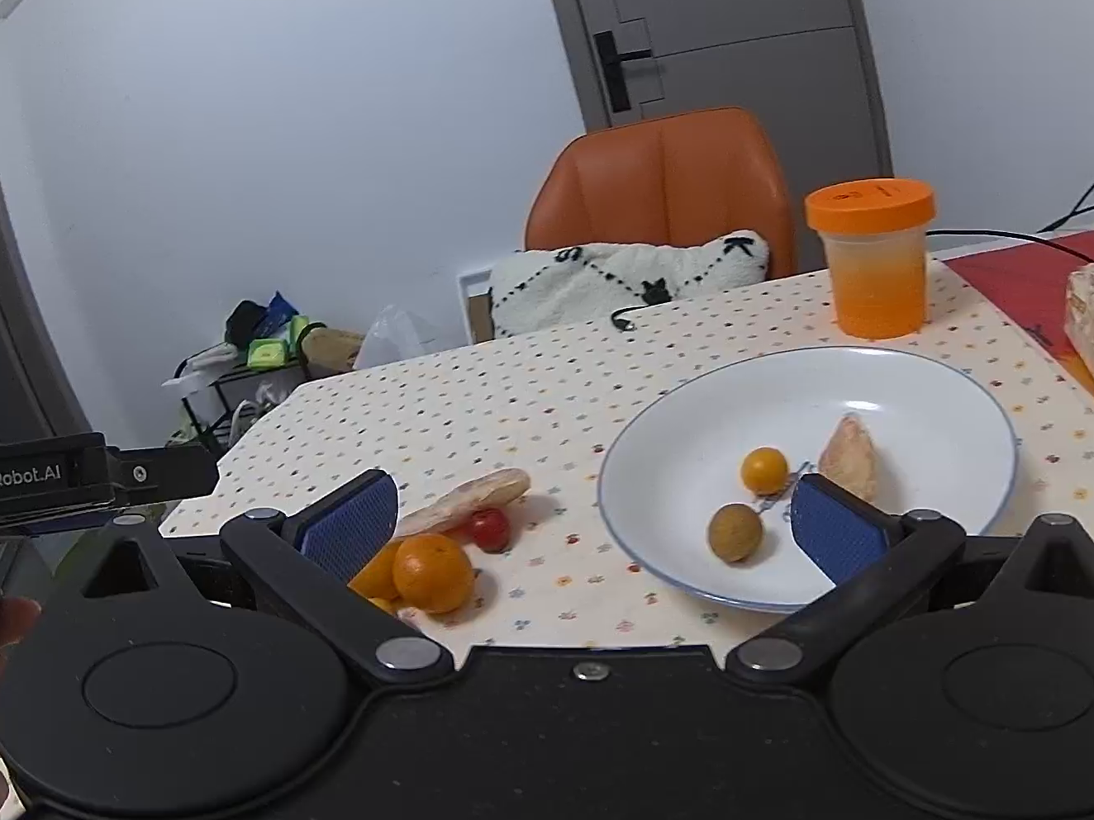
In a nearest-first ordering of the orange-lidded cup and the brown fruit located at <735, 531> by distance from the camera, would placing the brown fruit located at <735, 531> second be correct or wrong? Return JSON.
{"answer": "wrong"}
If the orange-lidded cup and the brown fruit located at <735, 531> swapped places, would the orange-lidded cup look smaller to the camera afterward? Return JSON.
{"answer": "no"}
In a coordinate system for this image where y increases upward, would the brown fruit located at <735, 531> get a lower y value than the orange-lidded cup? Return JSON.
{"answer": "yes"}
